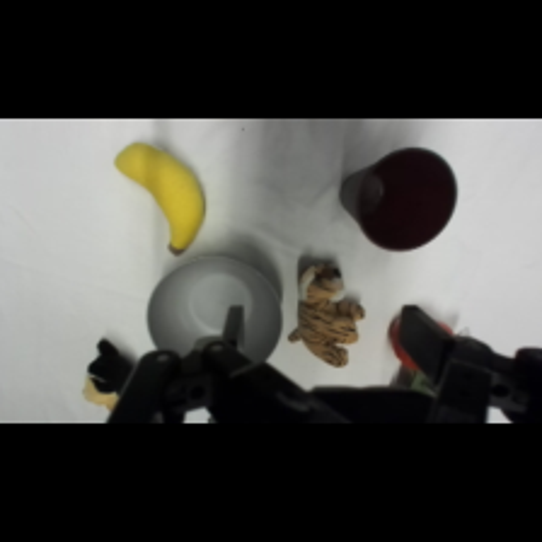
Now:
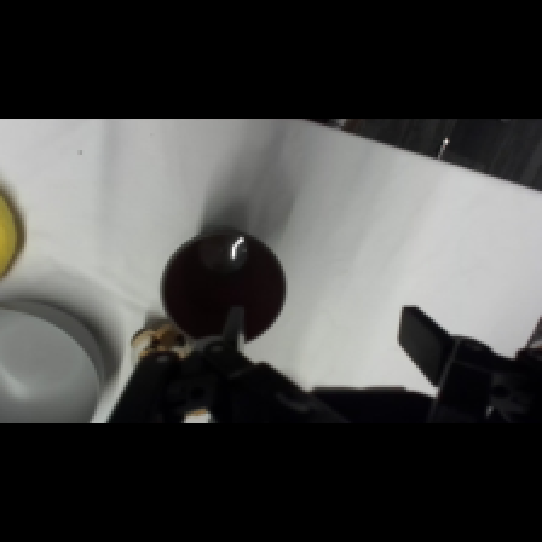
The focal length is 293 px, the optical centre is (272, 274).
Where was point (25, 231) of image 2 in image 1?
[206, 201]
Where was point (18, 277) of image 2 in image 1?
[202, 238]
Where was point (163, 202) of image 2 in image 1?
[307, 158]
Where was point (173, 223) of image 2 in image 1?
[316, 176]
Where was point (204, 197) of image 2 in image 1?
[341, 148]
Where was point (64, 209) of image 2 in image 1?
[233, 178]
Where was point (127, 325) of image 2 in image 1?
[283, 271]
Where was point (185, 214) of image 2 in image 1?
[325, 166]
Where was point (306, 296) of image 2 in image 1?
hidden
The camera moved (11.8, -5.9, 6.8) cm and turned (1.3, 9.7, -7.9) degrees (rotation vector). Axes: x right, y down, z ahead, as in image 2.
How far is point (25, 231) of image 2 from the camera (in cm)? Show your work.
Match in image 1: (206, 201)
Lens distortion: small
Without the rotation = (206, 201) rotated by (-1.3, -9.7, 7.9) degrees = (163, 192)
Shift in x = 163 - 25 = 138 px
Pixels from centre = 163 - 272 = -109 px
Depth = (focal length * move right - pixels from centre * move ahead) / shift = (293 * 11.8 - (-109) * 6.8) / 138 = (3457.4 - (-741.2)) / 138 = 4198.6 / 138 = 30.4 cm
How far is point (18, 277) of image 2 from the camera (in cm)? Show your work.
Match in image 1: (202, 238)
Lens distortion: small
Without the rotation = (202, 238) rotated by (-1.3, -9.7, 7.9) degrees = (153, 230)
Shift in x = 153 - 18 = 135 px
Pixels from centre = 153 - 272 = -119 px
Depth = (focal length * move right - pixels from centre * move ahead) / shift = (293 * 11.8 - (-119) * 6.8) / 135 = (3457.4 - (-809.2)) / 135 = 4266.6 / 135 = 31.6 cm
